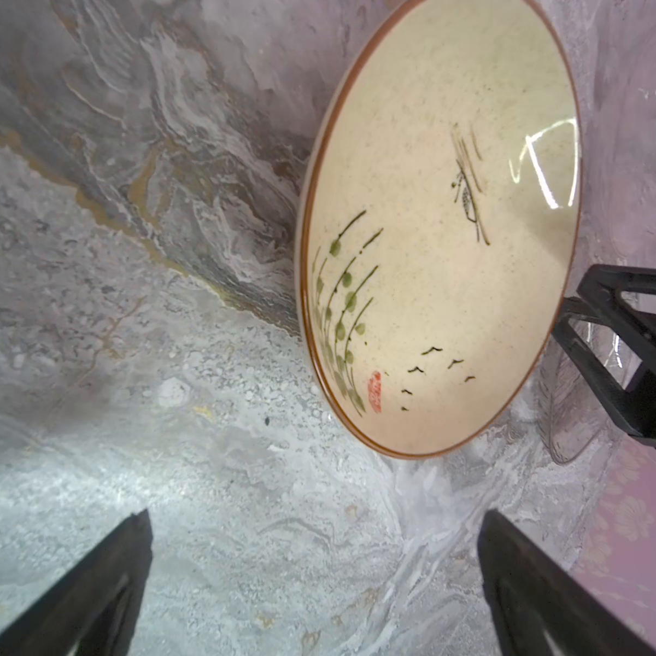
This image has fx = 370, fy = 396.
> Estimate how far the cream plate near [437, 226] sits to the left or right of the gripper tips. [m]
0.061 m to the right.
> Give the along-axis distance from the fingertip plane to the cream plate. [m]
0.120 m.
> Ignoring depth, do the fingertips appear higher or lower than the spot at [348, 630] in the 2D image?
Higher.
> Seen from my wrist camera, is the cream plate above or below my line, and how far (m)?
0.045 m up.
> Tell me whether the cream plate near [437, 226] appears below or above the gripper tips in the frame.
Above.
